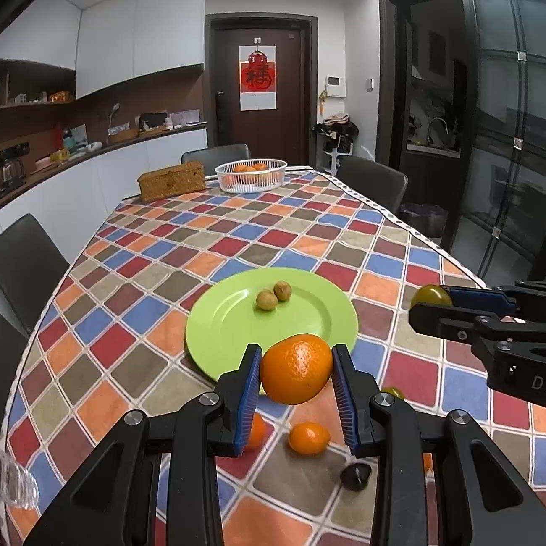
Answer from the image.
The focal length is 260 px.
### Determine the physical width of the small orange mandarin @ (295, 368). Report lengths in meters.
The small orange mandarin @ (295, 368): about 0.033 meters.

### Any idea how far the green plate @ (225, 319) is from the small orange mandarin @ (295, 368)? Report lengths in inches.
10.2 inches

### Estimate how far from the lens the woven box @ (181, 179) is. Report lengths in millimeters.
Depth: 812 millimeters.

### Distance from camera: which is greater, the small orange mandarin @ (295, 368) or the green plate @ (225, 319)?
That's the green plate.

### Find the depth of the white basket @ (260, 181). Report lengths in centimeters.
81.8 centimeters, roughly.

